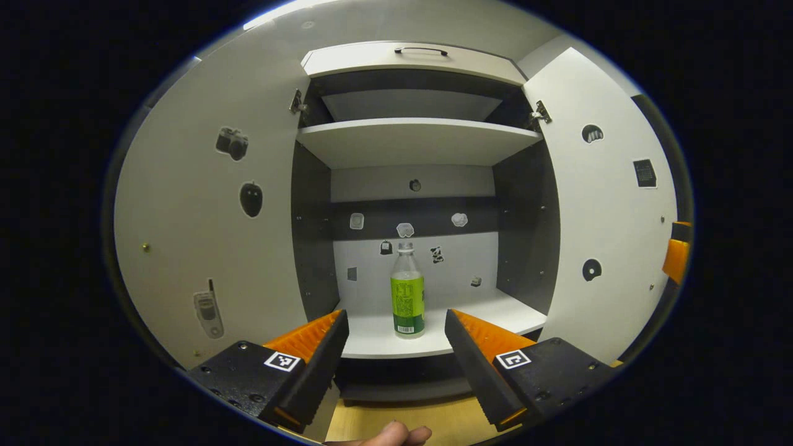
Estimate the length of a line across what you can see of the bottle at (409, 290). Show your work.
Actual span ≈ 5.4 cm
Edge pixels: (391, 290), (423, 290)
Span in pixels = 423 - 391 = 32 px
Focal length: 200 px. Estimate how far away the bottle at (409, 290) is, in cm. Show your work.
Distance from the camera = focal length · actual span / span in pixels = 200 · 5.4 / 32 = 33.8 cm
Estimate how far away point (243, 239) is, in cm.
15.3
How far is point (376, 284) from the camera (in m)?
0.53
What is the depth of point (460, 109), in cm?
45.4
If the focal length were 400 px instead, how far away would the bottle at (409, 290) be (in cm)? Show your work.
Distance from the camera = focal length · actual span / span in pixels = 400 · 5.4 / 32 = 67.5 cm
